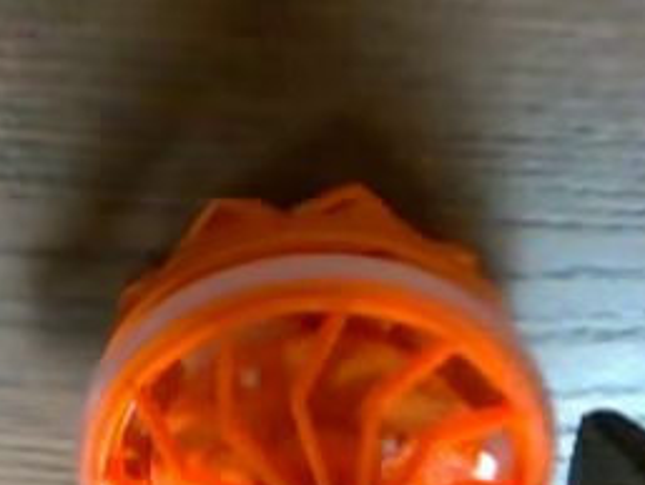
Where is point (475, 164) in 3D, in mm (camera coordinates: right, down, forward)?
(18, -10, 100)

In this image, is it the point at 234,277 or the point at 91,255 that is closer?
the point at 234,277

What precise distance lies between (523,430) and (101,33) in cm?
6.2

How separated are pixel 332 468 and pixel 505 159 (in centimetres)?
4.2

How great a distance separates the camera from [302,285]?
8.1 cm

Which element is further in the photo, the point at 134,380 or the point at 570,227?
the point at 570,227

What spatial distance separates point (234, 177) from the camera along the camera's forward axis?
99 mm

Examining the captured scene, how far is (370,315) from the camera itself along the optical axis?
0.269 feet

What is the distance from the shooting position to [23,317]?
0.349 ft

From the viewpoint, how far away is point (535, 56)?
9.4 cm

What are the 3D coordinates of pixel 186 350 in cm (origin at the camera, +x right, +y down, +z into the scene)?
(-1.4, 1.1, 8.2)

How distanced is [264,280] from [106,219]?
0.029 m

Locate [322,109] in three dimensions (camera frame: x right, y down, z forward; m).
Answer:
(0.000, -0.016, 0.095)

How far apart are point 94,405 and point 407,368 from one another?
3.3 cm

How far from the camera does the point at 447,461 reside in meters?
0.087

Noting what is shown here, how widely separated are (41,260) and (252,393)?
3.7cm

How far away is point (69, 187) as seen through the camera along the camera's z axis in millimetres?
98

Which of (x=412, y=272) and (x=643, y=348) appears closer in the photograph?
(x=412, y=272)

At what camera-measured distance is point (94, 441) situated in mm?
86

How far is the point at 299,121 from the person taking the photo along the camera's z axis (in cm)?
9.6

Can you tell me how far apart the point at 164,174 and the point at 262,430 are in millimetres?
33
